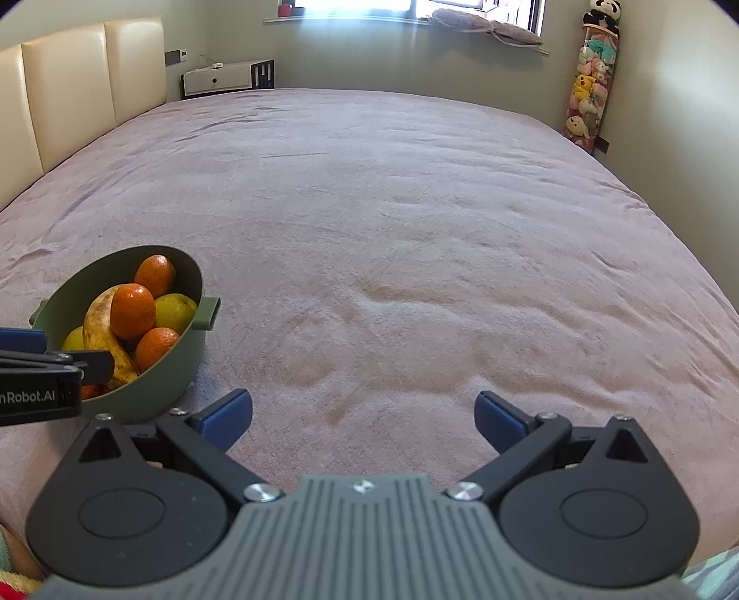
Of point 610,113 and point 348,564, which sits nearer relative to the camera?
point 348,564

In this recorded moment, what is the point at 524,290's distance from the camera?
1.303 feet

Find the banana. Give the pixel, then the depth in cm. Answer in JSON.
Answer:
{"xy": [104, 327], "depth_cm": 23.4}

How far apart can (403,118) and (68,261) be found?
0.996 meters

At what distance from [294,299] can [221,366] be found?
0.110m

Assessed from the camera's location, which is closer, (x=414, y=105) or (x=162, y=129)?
(x=162, y=129)

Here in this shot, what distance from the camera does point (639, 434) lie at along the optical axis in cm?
6.6

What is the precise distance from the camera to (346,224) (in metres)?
0.485

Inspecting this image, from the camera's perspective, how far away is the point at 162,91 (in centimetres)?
132.3

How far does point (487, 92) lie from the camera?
6.237ft

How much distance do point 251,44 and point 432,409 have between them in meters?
2.526

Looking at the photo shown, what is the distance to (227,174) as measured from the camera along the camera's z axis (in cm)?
62.1

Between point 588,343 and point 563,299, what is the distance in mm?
74

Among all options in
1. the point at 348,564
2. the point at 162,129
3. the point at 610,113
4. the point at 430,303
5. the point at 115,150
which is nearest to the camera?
the point at 348,564

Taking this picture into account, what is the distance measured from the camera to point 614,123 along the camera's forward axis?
5.266 feet

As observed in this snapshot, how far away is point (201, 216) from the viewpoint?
0.497m

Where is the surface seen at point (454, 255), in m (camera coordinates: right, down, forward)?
(0.119, -0.074, 0.441)

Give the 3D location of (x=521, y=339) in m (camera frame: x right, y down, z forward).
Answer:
(0.166, 0.029, 0.340)
